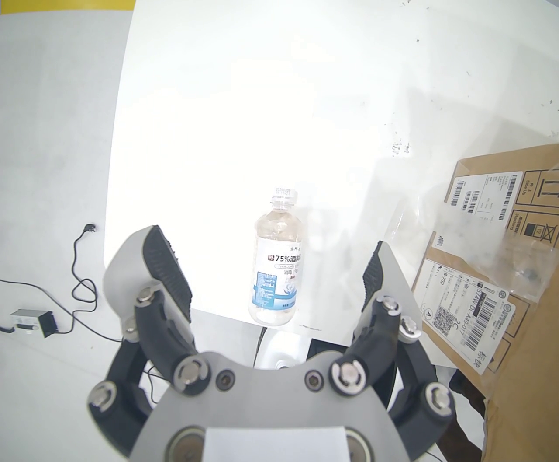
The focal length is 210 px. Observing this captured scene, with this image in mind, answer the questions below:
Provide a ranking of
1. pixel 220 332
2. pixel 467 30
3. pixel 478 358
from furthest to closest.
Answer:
pixel 220 332, pixel 467 30, pixel 478 358

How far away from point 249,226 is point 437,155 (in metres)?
0.28

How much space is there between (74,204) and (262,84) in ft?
3.93

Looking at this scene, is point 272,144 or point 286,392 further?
point 272,144

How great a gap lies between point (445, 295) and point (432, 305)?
0.96 inches

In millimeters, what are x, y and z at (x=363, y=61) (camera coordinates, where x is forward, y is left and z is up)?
(264, -121, 230)

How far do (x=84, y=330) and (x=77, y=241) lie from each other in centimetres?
51.2

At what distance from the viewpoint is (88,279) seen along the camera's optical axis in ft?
3.43

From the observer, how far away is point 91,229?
994mm

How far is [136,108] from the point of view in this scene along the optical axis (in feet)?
0.98

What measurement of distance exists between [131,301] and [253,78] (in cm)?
31.1

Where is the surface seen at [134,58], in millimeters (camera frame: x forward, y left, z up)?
(287, 203, 260)

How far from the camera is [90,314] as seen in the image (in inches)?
42.39

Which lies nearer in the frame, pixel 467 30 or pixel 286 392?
pixel 286 392

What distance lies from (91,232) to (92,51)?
851mm

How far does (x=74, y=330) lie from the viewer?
1.10 metres

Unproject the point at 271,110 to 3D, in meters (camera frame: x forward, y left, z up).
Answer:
(0.284, 0.001, 0.170)

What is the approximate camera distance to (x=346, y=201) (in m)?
0.30

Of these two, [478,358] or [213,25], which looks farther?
[213,25]

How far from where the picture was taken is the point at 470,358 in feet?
0.63

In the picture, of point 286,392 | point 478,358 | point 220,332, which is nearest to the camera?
point 286,392

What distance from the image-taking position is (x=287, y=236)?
0.810ft

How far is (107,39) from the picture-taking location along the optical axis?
854mm
